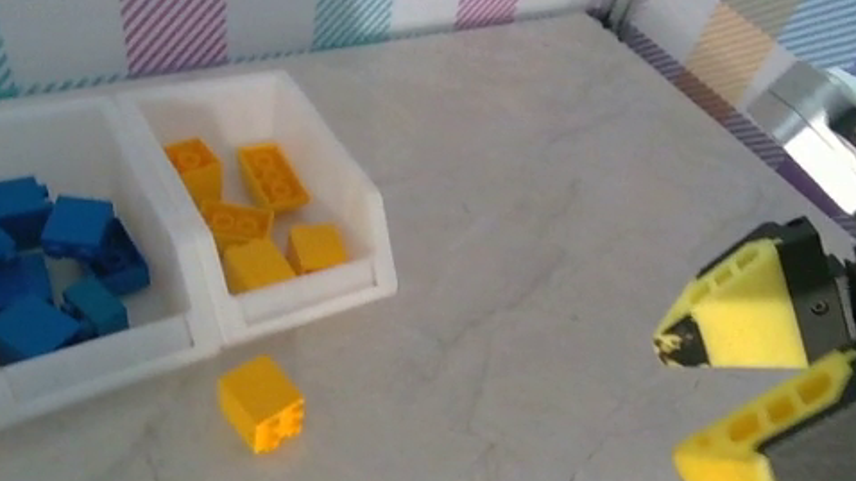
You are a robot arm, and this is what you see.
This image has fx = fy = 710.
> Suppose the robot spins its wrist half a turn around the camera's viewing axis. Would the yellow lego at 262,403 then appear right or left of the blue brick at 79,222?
left
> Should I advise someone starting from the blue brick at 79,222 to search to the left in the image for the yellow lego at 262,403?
no
